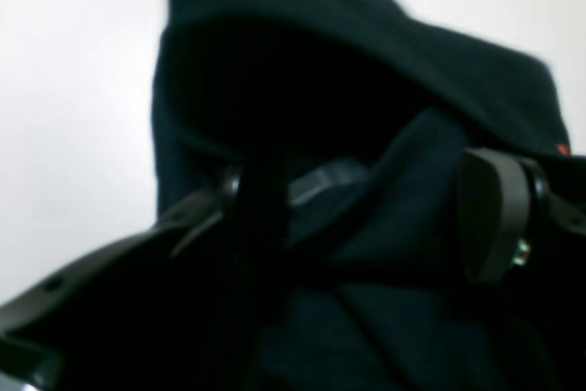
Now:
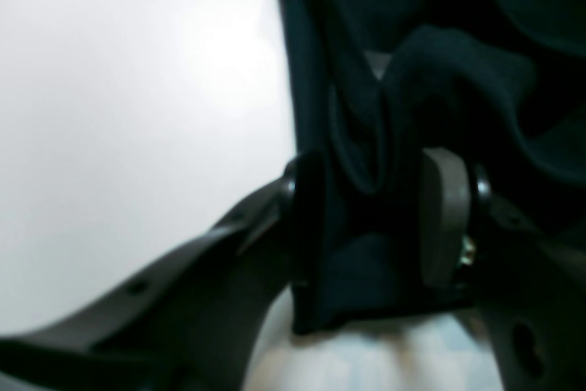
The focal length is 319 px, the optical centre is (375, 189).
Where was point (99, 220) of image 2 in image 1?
out of view
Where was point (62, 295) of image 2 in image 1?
out of view
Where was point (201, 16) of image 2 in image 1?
[54, 231]
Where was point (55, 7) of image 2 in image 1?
out of view
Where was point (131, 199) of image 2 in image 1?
out of view
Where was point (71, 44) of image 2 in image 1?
out of view
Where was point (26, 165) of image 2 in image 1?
out of view
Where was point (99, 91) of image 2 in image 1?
out of view
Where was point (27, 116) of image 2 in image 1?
out of view
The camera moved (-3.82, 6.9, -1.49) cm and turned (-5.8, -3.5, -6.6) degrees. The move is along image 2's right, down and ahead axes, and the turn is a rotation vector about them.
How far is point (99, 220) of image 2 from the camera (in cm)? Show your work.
Same point in image 1: out of view, so can't triangulate
Depth ~ 12.7 cm
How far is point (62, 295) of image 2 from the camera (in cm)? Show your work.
Same point in image 1: out of view, so can't triangulate
Depth ~ 12.1 cm
